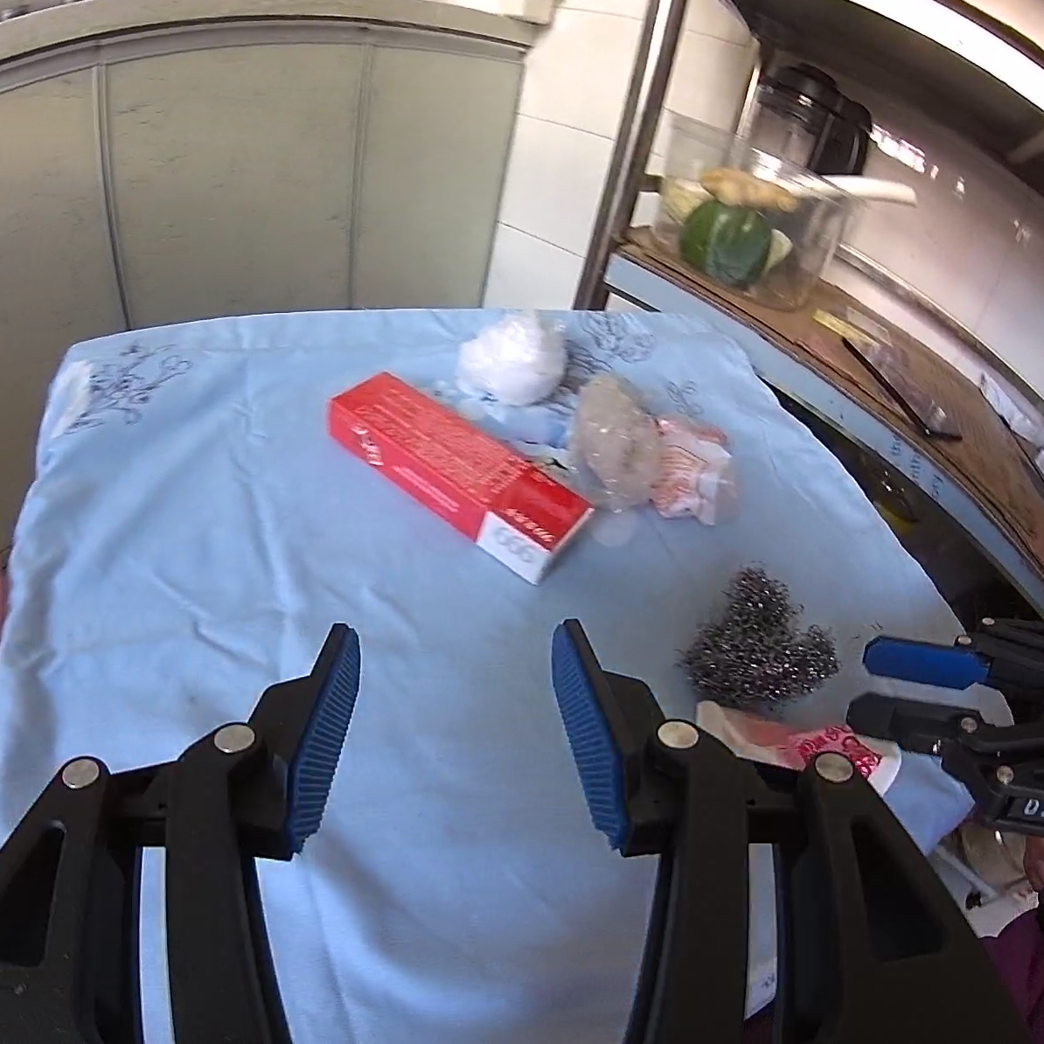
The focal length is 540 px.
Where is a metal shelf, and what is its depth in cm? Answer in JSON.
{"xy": [769, 333], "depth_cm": 42.6}
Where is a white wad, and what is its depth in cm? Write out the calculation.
Location: (515, 358)
Edges: (457, 359), (567, 359)
Size in pixels = 567 - 457 = 110 px
Actual size ≈ 6.6 cm
Depth = focal length · actual size / size in pixels = 540 · 6.6 / 110 = 32.4 cm
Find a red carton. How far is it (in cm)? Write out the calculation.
Location: (458, 471)
Edges: (426, 508), (480, 430)
Size in pixels = √((480 - 426)² + (508 - 430)²) = 95 px
Actual size ≈ 4.7 cm
Depth = focal length · actual size / size in pixels = 540 · 4.7 / 95 = 26.7 cm
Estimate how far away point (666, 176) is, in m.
0.459
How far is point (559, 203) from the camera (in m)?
0.940
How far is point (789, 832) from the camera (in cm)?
6.2
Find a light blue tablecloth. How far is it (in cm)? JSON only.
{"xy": [219, 538], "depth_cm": 23.0}
